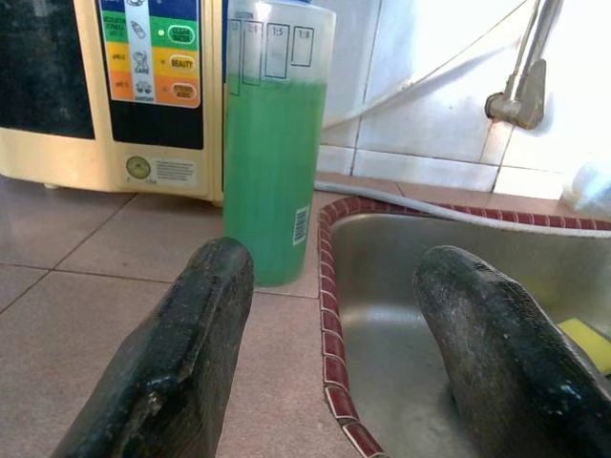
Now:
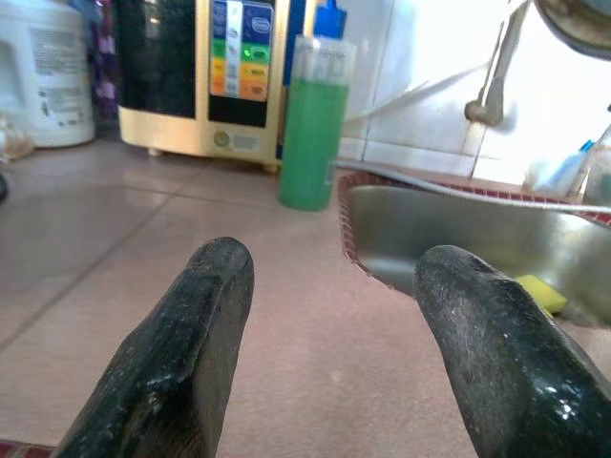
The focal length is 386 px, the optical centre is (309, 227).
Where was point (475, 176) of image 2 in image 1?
[499, 190]
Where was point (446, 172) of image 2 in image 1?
[461, 186]
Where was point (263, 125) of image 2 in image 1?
[199, 144]
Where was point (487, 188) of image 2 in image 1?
[517, 210]
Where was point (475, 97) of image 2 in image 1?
[502, 89]
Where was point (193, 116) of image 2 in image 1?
[90, 135]
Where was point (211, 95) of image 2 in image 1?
[113, 102]
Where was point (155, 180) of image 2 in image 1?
[30, 239]
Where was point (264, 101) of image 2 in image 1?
[198, 108]
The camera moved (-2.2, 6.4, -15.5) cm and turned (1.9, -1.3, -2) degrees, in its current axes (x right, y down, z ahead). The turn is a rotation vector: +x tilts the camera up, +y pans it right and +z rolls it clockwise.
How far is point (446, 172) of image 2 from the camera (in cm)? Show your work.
In image 1: (461, 186)
Lens distortion: small
Without the rotation = (461, 186) rotated by (-1.9, 1.3, 2) degrees = (472, 204)
Parallax in y = 204 − 172 = 32 px
Pixels from centre = 204 − 227 = -23 px
Depth = (focal length × move down − pixels from centre × move ahead) / parallax = (386 × 6.4 − (-23) × (-15.5)) / 32 = (2470.4 − 356.5) / 32 = 2113.9 / 32 = 66.1 cm
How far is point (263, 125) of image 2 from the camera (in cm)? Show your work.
In image 1: (199, 144)
Lens distortion: small
Without the rotation = (199, 144) rotated by (-1.9, 1.3, 2) degrees = (212, 154)
Parallax in x = 212 − 263 = -51 px
Pixels from centre = 212 − 309 = -97 px
Depth = (focal length × move right − pixels from centre × move ahead) / parallax = (386 × (-2.2) − (-97) × (-15.5)) / (-51) = (-849.2 − 1503.5) / (-51) = -2352.7 / (-51) = 46.1 cm
